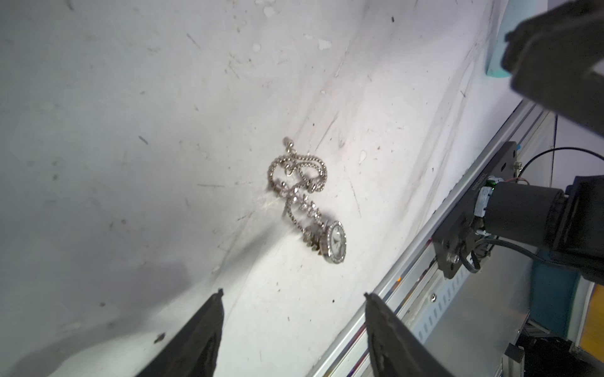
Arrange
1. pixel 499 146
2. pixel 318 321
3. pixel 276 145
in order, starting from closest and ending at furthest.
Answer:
pixel 276 145 < pixel 318 321 < pixel 499 146

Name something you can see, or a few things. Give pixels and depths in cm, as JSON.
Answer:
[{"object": "tabletop", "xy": [97, 97], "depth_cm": 8.0}, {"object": "silver watch", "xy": [307, 203], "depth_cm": 13.7}]

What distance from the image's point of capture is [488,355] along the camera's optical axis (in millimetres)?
423

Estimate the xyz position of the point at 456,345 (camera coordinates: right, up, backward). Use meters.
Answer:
(0.243, -0.227, -0.321)

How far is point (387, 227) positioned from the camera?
18.6cm

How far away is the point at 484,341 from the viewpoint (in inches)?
15.48

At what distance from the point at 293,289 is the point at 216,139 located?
10.3cm

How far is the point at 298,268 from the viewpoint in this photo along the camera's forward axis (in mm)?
143

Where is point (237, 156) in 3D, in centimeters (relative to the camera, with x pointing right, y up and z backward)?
(-3.1, 1.4, -11.0)

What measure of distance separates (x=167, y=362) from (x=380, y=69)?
0.18m

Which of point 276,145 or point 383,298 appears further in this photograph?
point 383,298

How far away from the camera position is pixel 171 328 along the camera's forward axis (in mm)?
107

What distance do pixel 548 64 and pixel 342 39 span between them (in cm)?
9.7

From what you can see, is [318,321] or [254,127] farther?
[318,321]

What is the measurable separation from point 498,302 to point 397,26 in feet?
1.63

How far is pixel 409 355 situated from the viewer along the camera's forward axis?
0.204 feet

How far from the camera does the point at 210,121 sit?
0.10m

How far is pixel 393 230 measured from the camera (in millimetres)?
192
